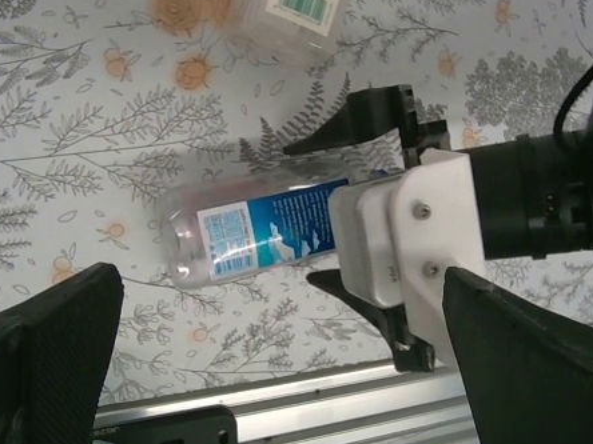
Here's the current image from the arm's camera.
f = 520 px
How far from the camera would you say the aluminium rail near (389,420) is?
415 mm
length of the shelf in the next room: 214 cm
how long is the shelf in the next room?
214 cm
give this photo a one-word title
grasping
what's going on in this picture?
a robot gripper is reaching around a clear plastic bottle lying on a surface with a leafy, floral pattern.
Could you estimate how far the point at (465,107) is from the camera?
392 mm
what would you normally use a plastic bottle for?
holding drinks
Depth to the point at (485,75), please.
394 mm
